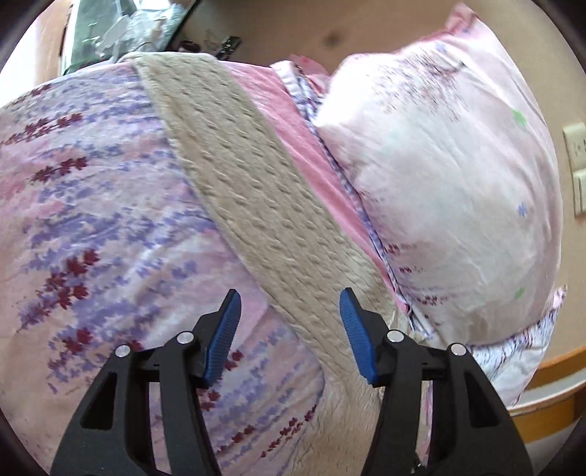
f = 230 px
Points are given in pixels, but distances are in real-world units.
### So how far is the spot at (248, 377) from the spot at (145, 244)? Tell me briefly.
~3.8 in

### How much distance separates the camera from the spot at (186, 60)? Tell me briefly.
It's about 5.3 in away.

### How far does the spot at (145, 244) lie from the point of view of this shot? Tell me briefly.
Roughly 4.1 in.

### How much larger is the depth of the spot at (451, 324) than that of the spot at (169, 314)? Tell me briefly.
I'd say 6.6 in.

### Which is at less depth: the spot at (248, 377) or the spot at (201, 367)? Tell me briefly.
The spot at (201, 367), it seems.

